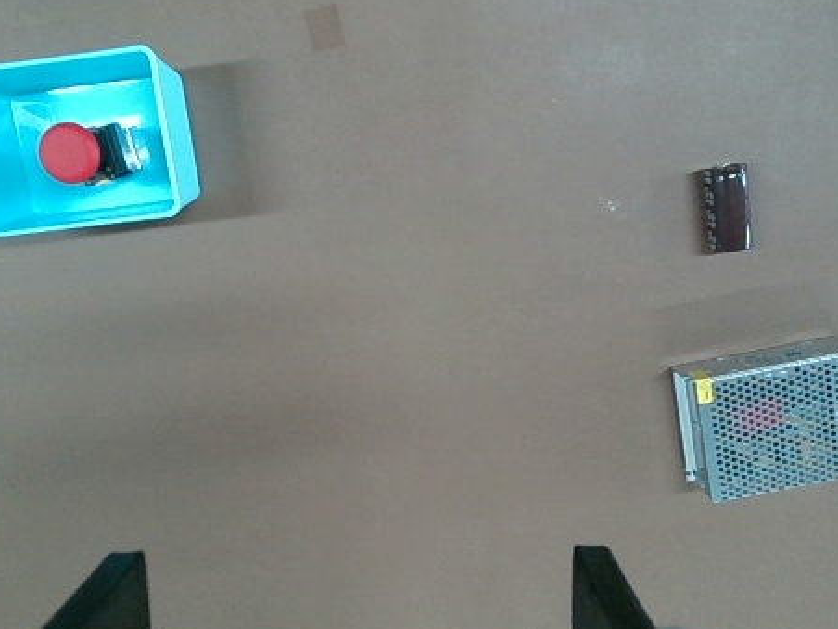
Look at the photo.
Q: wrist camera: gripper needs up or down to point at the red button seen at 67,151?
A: up
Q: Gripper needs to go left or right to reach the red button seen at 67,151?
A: left
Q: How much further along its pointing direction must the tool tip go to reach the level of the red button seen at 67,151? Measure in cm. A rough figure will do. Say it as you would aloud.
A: thirty centimetres
